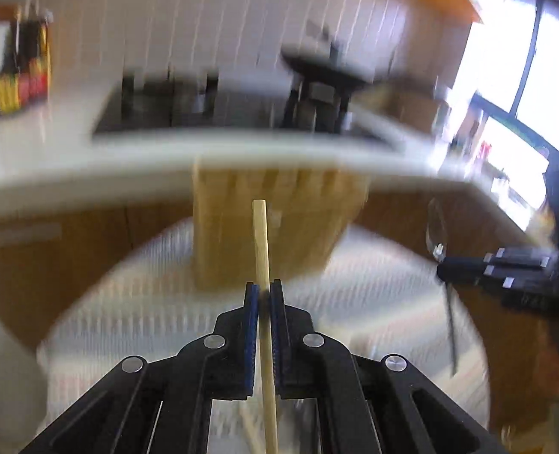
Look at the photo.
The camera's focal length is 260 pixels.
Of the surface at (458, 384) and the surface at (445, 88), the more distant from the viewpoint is the surface at (445, 88).
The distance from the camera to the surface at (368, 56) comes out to nine hundred forty-five millimetres.
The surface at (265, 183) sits two hundred ninety-five millimetres from the camera.
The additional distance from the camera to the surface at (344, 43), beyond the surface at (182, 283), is five hundred fifty-six millimetres.
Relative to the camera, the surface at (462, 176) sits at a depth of seven hundred forty-seven millimetres.
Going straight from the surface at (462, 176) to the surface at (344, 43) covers six hundred ninety-three millimetres.
